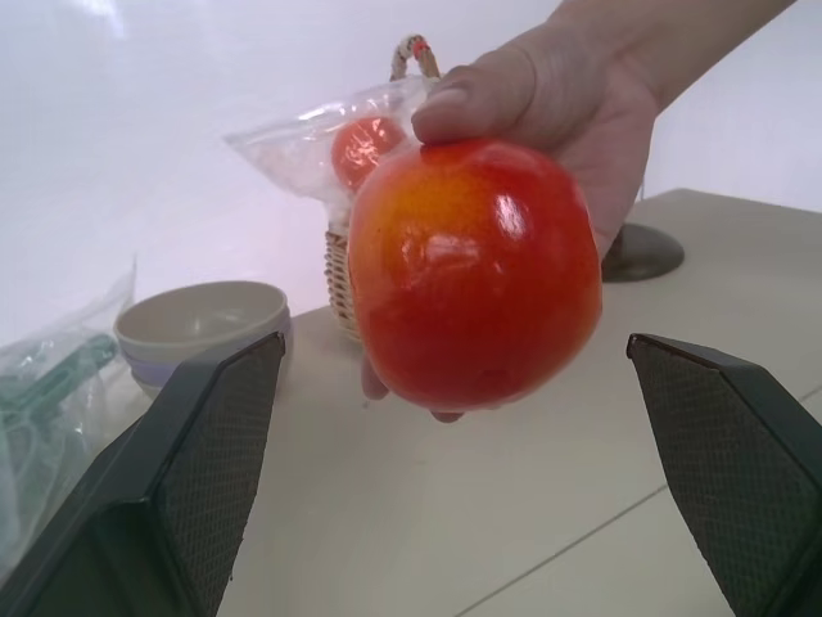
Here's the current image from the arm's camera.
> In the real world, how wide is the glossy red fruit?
2.2 inches.
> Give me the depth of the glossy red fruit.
4.0 inches.
